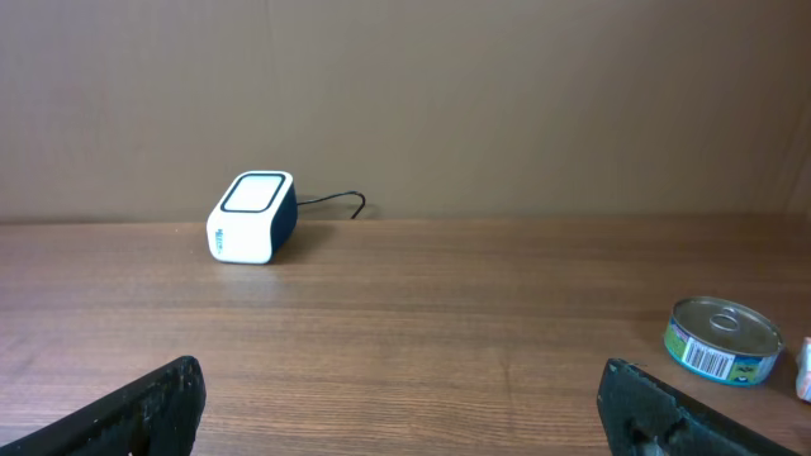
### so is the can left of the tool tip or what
No

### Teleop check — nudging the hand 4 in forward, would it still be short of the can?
Yes

